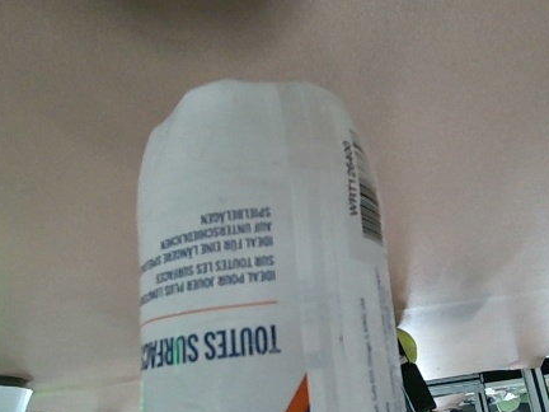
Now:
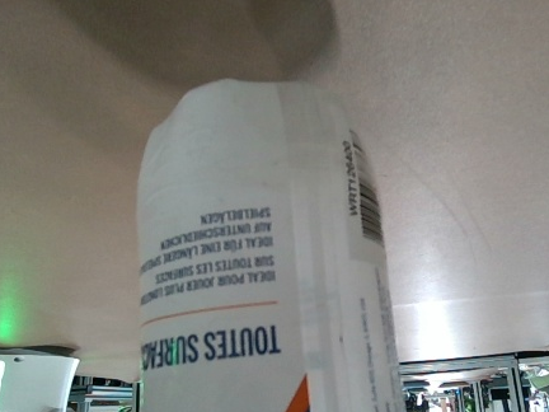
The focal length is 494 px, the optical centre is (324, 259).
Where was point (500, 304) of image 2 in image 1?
[458, 312]
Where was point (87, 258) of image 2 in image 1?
[39, 259]
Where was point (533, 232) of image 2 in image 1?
[479, 223]
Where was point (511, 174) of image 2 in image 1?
[450, 155]
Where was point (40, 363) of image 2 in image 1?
out of view
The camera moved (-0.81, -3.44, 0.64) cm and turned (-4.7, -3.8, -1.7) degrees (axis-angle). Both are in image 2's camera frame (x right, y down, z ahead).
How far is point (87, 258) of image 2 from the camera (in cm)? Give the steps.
Match in image 1: (39, 259)
Lens distortion: small
With the camera's turn undone = (39, 259) rotated by (4.7, 3.8, 1.7) degrees = (81, 211)
Disparity in y = 211 − 258 = -47 px
Pixels from centre = 211 − 259 = -48 px
Depth = (focal length × move down − pixels from centre × move ahead) ÷ disparity = (494 × (-3.44) − (-48) × 0.64) ÷ (-47) = (-1699.36 − (-30.72)) ÷ (-47) = -1668.64 ÷ (-47) = 35.5 cm
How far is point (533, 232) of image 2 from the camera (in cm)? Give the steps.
Match in image 1: (479, 223)
Lens distortion: small
With the camera's turn undone = (479, 223) rotated by (4.7, 3.8, 1.7) degrees = (519, 186)
Disparity in y = 186 − 232 = -46 px
Pixels from centre = 186 − 259 = -73 px
Depth = (focal length × move down − pixels from centre × move ahead) ÷ disparity = (494 × (-3.44) − (-73) × 0.64) ÷ (-46) = (-1699.36 − (-46.72)) ÷ (-46) = -1652.64 ÷ (-46) = 35.9 cm
